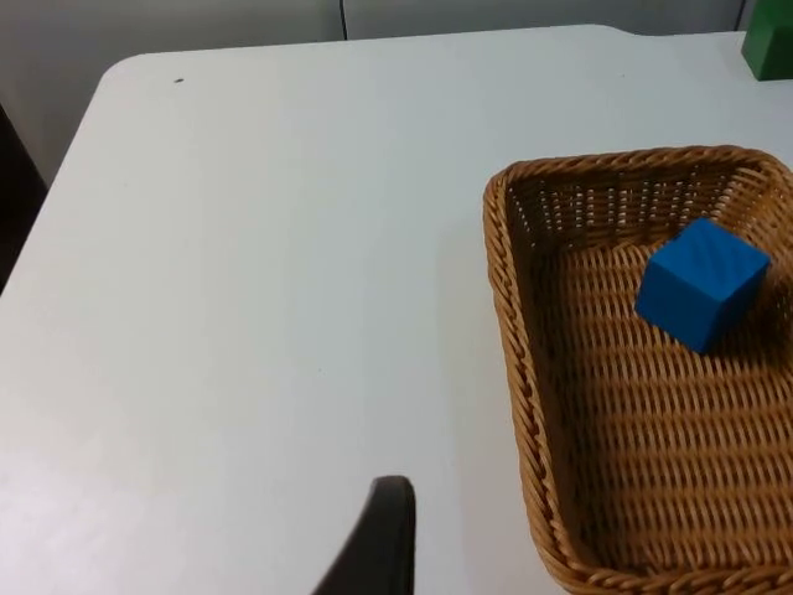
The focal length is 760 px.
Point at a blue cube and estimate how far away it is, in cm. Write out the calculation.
Position in the image: (700, 284)
Opposite edges: (668, 331), (731, 234)
Size in pixels = √((731 - 668)² + (331 - 234)²) = 116 px
Actual size ≈ 6.9 cm
Distance = focal length × actual size / size in pixels = 760 × 6.9 / 116 = 45.2 cm
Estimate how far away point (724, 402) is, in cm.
45.5
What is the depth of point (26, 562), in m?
0.43
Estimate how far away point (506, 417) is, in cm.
46.7
